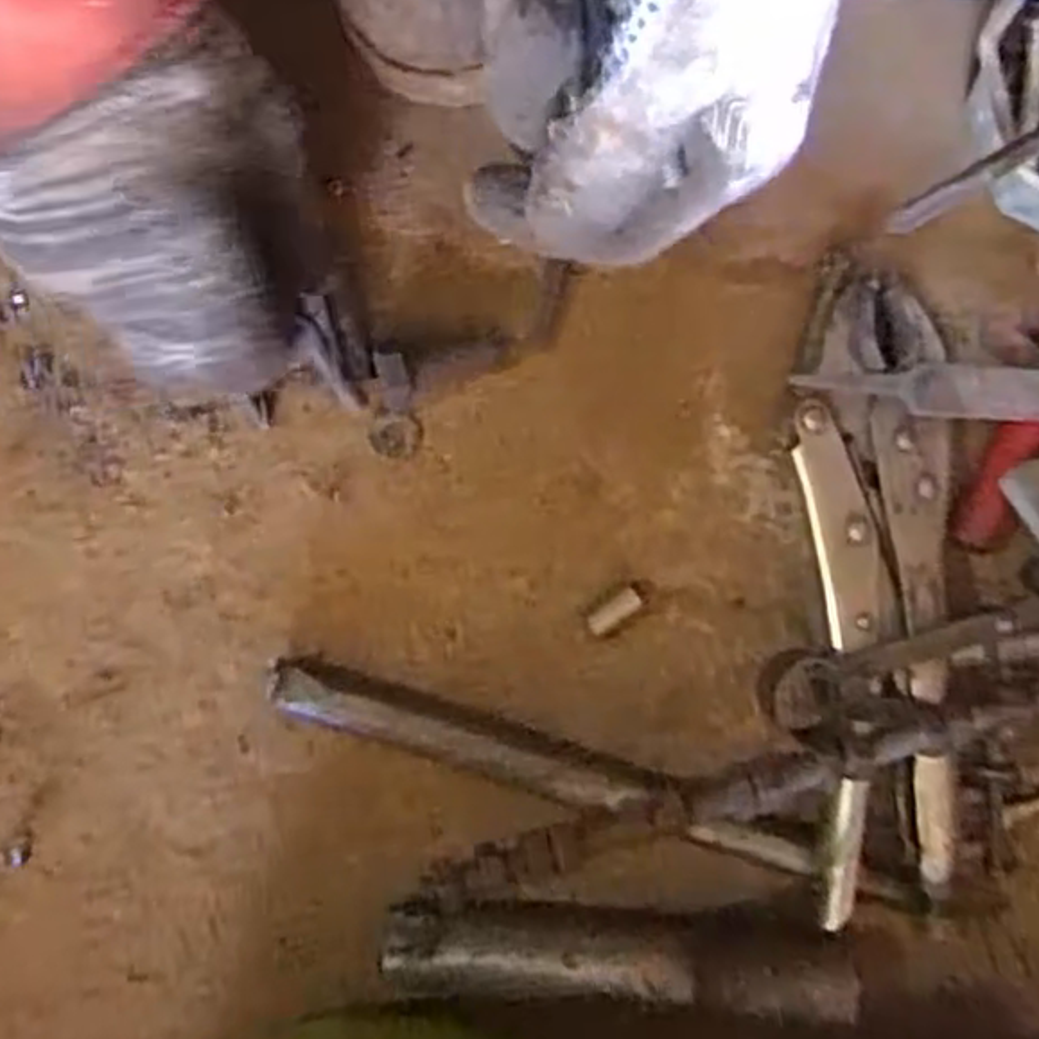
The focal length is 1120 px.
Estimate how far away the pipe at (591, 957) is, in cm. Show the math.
Edge pixels: (382, 939), (860, 975)
Actual size parallel to the image plane ≈ 15.3 cm
Size in pixels = √((860 - 382)² + (975 - 939)²) = 479 px
Distance = focal length × actual size / size in pixels = 1120 × 15.3 / 479 = 35.8 cm
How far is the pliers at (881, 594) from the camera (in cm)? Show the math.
Edge pixels: (834, 257), (843, 931)
Actual size parallel to the image plane ≈ 23.3 cm
Size in pixels = √((843 - 834)² + (931 - 257)²) = 674 px
Distance = focal length × actual size / size in pixels = 1120 × 23.3 / 674 = 38.7 cm
